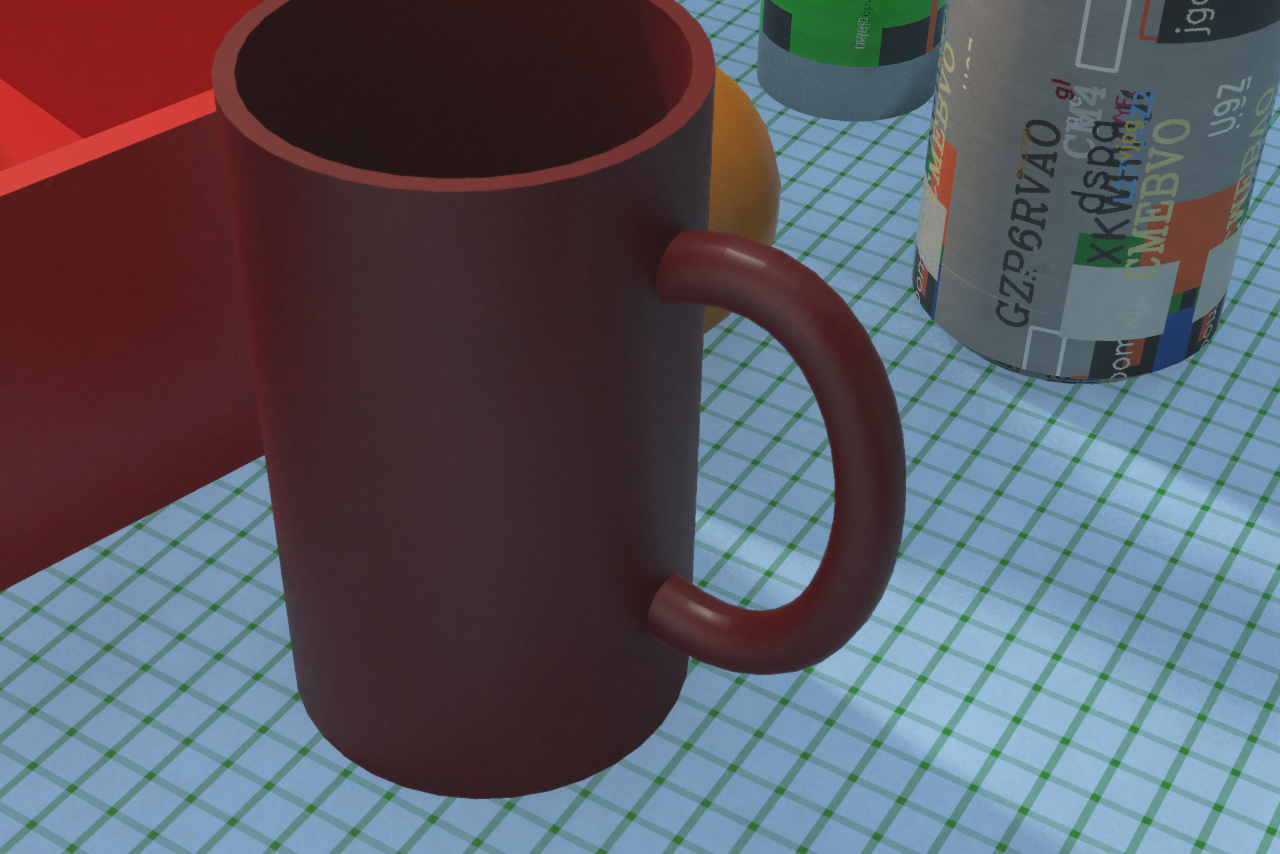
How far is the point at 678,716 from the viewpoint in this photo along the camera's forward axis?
31.8 cm

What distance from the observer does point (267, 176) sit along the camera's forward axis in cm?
24.3

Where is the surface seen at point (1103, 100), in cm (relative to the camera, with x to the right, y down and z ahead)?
(8.3, -5.8, 34.3)

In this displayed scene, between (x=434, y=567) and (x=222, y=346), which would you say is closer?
(x=434, y=567)

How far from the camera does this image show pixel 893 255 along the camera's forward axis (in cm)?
42.5

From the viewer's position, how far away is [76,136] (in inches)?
17.87

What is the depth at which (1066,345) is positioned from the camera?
37.7 cm

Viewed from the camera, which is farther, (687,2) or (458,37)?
(687,2)

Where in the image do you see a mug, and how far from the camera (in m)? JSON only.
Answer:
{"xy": [514, 378], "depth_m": 0.252}

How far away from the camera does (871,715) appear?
0.319 meters

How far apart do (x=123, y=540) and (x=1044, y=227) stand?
0.593ft

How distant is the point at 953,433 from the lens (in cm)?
37.7

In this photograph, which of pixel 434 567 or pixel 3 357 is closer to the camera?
pixel 434 567

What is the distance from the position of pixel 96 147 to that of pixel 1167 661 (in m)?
0.199

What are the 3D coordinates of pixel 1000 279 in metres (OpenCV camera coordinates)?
(0.070, -0.029, 0.375)

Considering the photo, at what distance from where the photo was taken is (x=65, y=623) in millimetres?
332

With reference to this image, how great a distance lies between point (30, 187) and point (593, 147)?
0.089m

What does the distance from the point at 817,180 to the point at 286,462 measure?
0.206 metres
